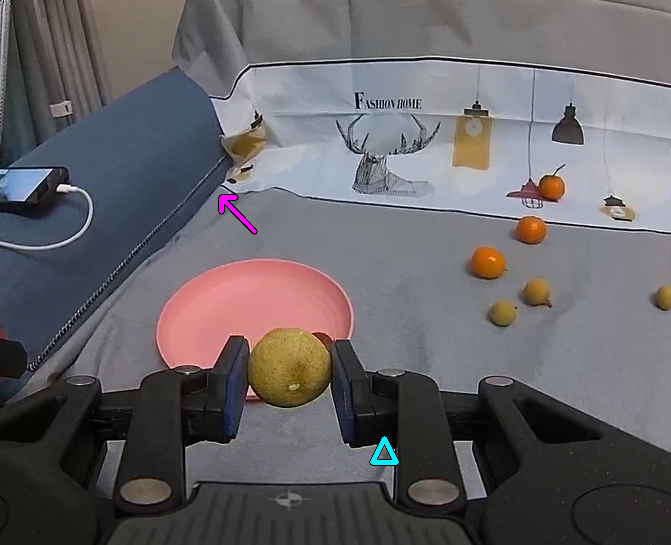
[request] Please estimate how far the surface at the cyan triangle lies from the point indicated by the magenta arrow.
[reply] 48.8 cm
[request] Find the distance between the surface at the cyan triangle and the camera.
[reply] 38.3 cm
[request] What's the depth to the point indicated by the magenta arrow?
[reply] 73.3 cm
